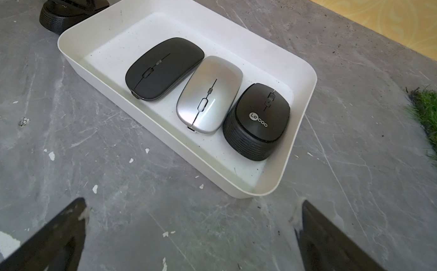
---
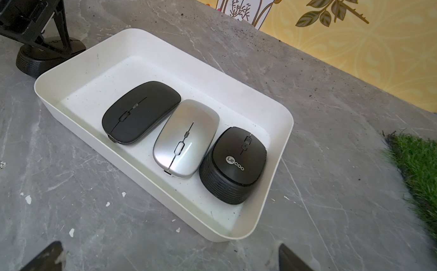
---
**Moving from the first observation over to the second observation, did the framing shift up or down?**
Up

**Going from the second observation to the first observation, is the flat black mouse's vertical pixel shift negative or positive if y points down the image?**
Negative

